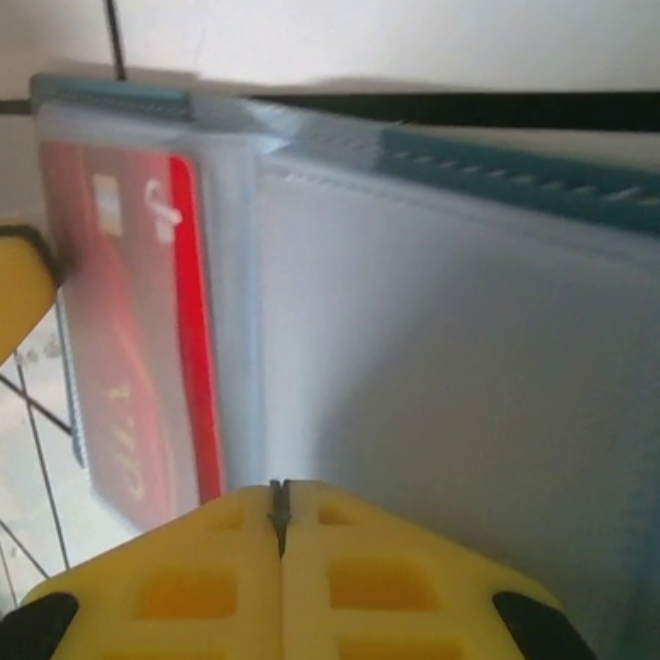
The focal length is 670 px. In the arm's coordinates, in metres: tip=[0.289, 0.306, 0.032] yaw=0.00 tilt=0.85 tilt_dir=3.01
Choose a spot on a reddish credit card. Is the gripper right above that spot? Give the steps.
Reddish credit card: at (123, 202)
Spot straight below the gripper: (348, 482)
Offset right in the picture ≈ -0.047 m
Offset up in the picture ≈ 0.036 m
Picture right, in the arm's axes = (cos(yaw), sin(yaw)) = (cos(0.00), sin(0.00)) = (1.000, 0.000)
Picture up, in the arm's axes = (-sin(yaw), cos(yaw)) = (0.000, 1.000)
Move = offset right × picture right + offset up × picture up = -0.047 × (1.000, 0.000) + 0.036 × (0.000, 1.000) = (-0.047, 0.036) m
Target = tip + move = (0.289, 0.306) + (-0.047, 0.036) = (0.242, 0.342) m
Distance to move = √((-0.047)² + 0.036²) = 0.059 m
Lined up (within 0.02 m)? 0.059 ≥ 0.02, so no
